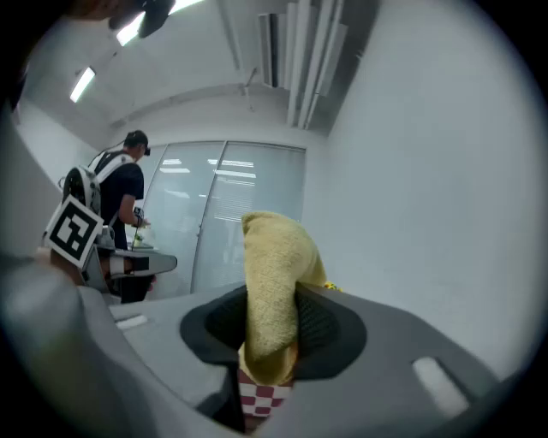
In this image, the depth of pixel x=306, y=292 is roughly 82 millimetres.
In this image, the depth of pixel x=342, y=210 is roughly 989 millimetres.
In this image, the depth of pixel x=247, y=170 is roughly 1472 millimetres.
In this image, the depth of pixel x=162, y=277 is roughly 1157 millimetres.
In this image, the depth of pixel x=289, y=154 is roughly 1546 millimetres.
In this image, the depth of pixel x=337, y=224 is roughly 1032 millimetres.
